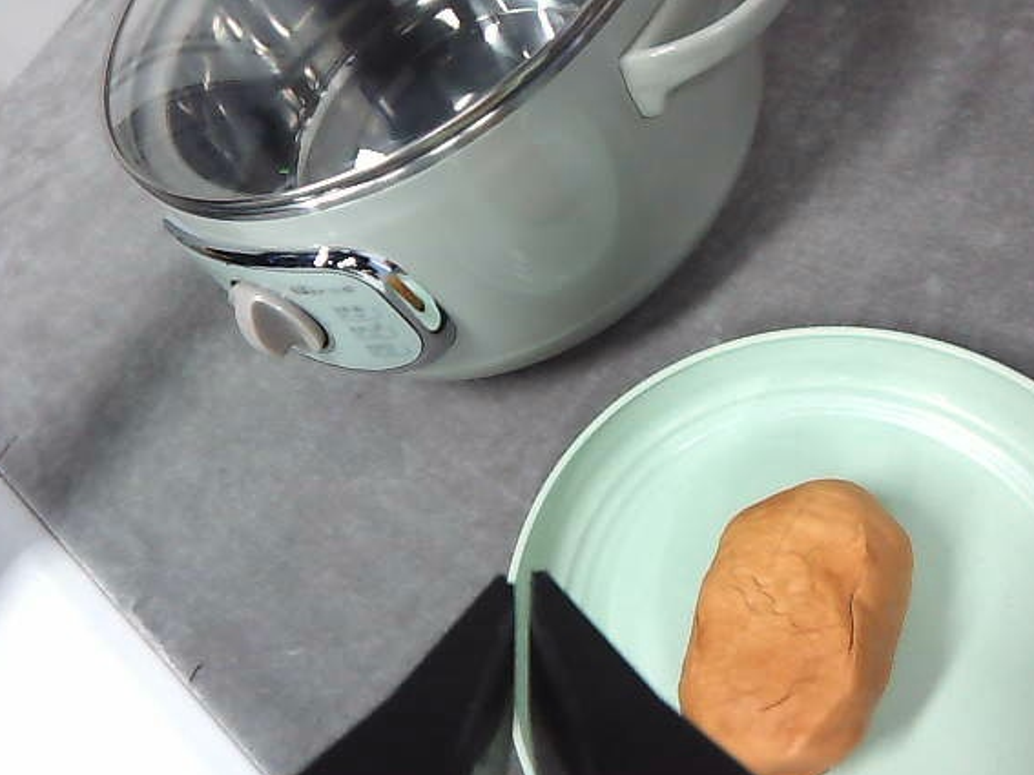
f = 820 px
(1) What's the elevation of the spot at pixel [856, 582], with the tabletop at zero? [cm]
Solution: 5.5 centimetres
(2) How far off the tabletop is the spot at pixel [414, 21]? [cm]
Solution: 5.6 centimetres
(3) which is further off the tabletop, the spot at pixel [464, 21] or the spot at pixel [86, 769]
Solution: The spot at pixel [464, 21]
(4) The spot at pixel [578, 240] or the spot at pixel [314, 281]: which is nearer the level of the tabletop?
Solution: The spot at pixel [578, 240]
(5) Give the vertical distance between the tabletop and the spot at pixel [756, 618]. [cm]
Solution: 5.8 centimetres
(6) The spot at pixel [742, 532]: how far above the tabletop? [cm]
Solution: 5.3 centimetres
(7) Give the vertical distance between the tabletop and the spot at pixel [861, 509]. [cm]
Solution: 5.0 centimetres
